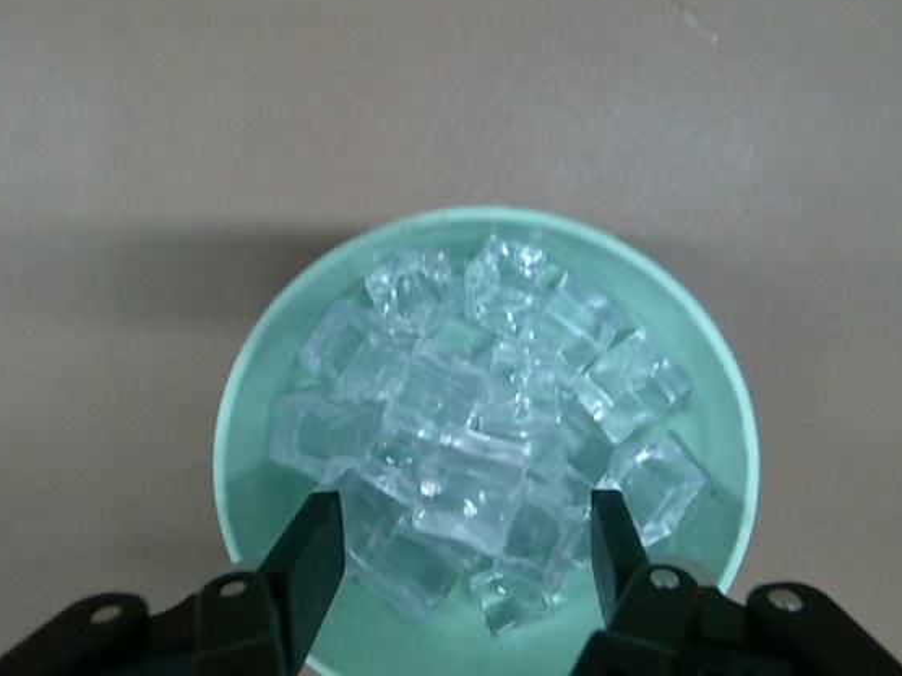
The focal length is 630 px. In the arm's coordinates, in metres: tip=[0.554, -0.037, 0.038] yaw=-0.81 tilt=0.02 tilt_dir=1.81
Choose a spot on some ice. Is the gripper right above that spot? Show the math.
Ice: at (489, 419)
Going straight down, the gripper lands at: (468, 493)
Gap right in the image ≈ 0.006 m
Gap up in the image ≈ 0.022 m
Image right, in the arm's axes = (cos(yaw), sin(yaw)) = (cos(-0.81), sin(-0.81)) = (0.689, -0.724)
Image up, in the arm's axes = (-sin(yaw), cos(yaw)) = (0.724, 0.689)
Move = gap right × image right + gap up × image up = 0.006 × (0.689, -0.724) + 0.022 × (0.724, 0.689) = (0.020, 0.011) m
New position = tip + move = (0.554, -0.037) + (0.020, 0.011) = (0.574, -0.026) m
Length of the move = √(0.020² + 0.011²) = 0.023 m
Lined up (within 0.02 m)? 0.023 ≥ 0.02, so no
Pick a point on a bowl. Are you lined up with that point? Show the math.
Bowl: at (244, 402)
Going straight down, the gripper lands at: (468, 493)
Gap right in the image ≈ -0.055 m
Gap up in the image ≈ 0.032 m
Image right, in the arm's axes = (cos(yaw), sin(yaw)) = (cos(-0.81), sin(-0.81)) = (0.689, -0.724)
Image up, in the arm's axes = (-sin(yaw), cos(yaw)) = (0.724, 0.689)
Move = gap right × image right + gap up × image up = -0.055 × (0.689, -0.724) + 0.032 × (0.724, 0.689) = (-0.015, 0.062) m
New position = tip + move = (0.554, -0.037) + (-0.015, 0.062) = (0.539, 0.025) m
Length of the move = √((-0.015)² + 0.062²) = 0.064 m
Lined up (within 0.02 m)? 0.064 ≥ 0.02, so no
